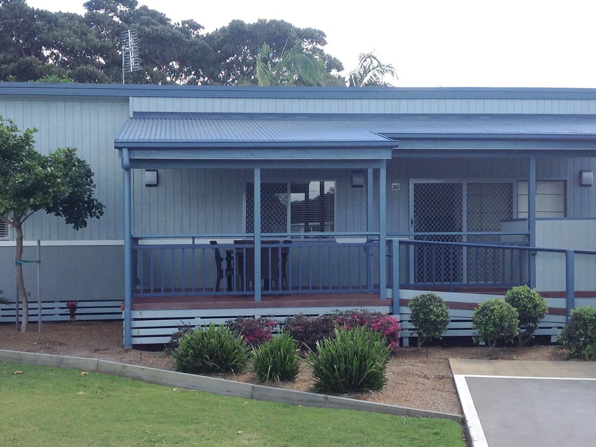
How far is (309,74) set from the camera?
19045mm

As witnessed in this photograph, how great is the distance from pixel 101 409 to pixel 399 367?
3.55m

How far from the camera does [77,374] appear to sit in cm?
781

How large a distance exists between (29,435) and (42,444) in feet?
0.92

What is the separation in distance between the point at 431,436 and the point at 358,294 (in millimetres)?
4396

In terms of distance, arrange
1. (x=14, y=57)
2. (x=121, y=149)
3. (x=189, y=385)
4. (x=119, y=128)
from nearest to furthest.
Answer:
1. (x=189, y=385)
2. (x=121, y=149)
3. (x=119, y=128)
4. (x=14, y=57)

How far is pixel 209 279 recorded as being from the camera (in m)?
11.2

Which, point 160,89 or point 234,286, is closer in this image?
point 234,286

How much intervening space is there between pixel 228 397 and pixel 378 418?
159 centimetres

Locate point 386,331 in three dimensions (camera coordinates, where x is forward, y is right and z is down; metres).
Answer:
(8.71, 1.10, 1.34)

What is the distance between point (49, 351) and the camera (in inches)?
353

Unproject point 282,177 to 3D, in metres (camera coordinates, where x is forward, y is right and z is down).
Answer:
(11.51, -0.26, -0.77)

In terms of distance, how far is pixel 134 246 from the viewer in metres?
9.41

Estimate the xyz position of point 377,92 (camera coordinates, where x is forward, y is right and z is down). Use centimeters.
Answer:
(1196, 137, -225)

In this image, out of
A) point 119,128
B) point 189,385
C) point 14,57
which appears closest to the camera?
point 189,385

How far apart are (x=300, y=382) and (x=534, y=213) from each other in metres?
5.02

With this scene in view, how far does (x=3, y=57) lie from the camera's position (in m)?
32.0

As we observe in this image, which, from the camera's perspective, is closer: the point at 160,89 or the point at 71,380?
the point at 71,380

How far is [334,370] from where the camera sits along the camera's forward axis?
22.6 feet

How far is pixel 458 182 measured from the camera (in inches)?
471

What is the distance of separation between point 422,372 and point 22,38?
32.1 metres

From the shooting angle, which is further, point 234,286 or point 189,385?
point 234,286

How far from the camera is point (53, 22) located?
114 feet
